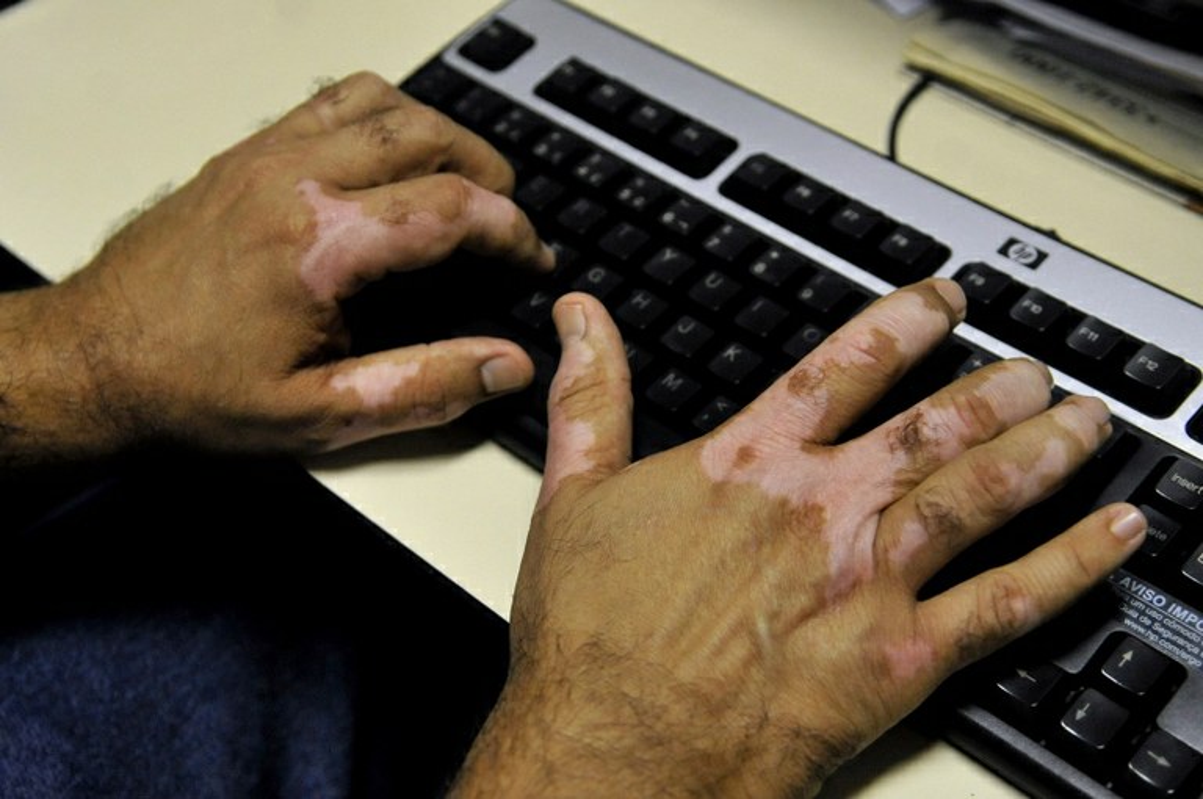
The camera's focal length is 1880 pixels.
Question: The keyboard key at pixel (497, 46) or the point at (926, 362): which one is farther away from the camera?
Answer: keyboard key at pixel (497, 46)

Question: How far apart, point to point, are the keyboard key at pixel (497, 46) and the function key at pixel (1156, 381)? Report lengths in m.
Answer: 0.245

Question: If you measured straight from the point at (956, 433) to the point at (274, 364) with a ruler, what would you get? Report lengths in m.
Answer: 0.203

